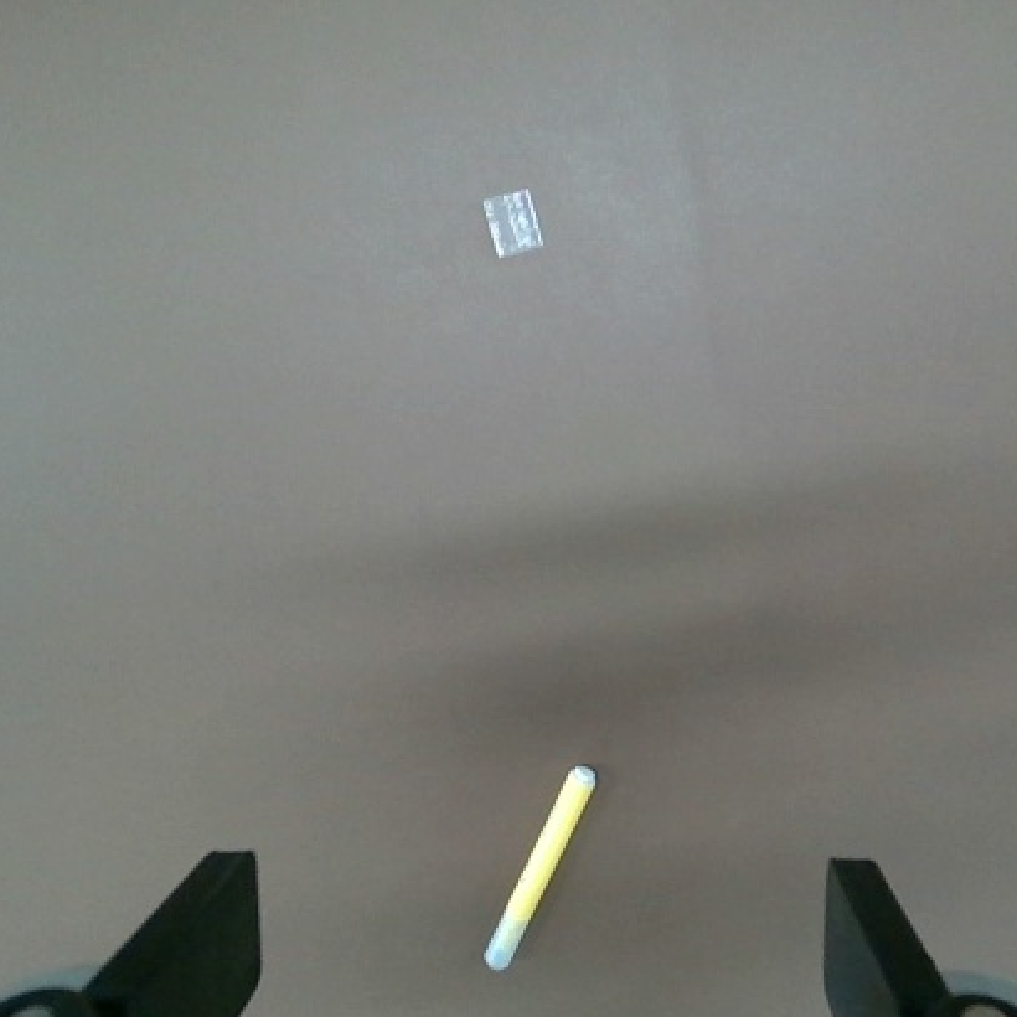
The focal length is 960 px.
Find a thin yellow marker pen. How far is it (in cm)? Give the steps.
Location: (579, 787)
Edges: (493, 969), (587, 766)
Span in pixels = √((587 - 493)² + (969 - 766)²) = 224 px
True span ≈ 13.3 cm
Depth = focal length × true span / span in pixels = 960 × 13.3 / 224 = 57.0 cm
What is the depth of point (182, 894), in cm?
13.4
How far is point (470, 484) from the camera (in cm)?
51.1
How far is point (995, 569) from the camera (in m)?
0.515
